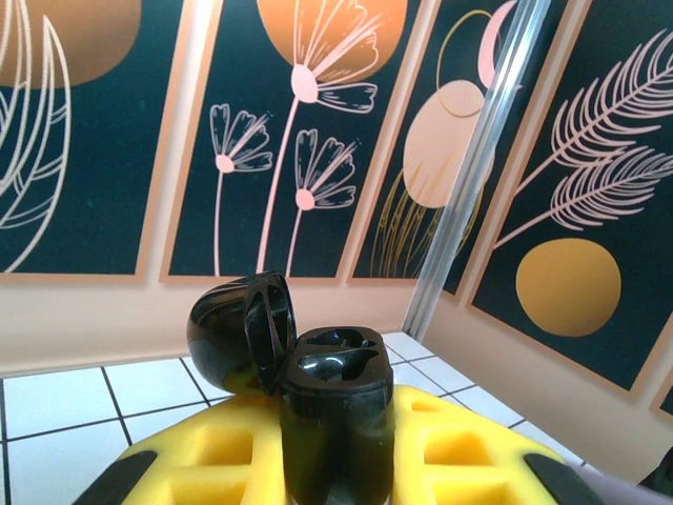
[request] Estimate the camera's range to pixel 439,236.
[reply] Roughly 36.0 inches
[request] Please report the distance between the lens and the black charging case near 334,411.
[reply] Roughly 2.5 inches
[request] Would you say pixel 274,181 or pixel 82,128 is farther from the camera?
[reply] Pixel 274,181
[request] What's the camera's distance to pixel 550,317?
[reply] Roughly 30.0 inches
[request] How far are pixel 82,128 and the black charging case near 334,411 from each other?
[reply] Roughly 19.5 inches
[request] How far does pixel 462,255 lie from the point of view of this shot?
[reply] Roughly 35.6 inches
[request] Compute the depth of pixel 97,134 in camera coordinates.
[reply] Roughly 17.9 inches
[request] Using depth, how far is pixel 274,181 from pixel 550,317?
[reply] Roughly 21.8 inches
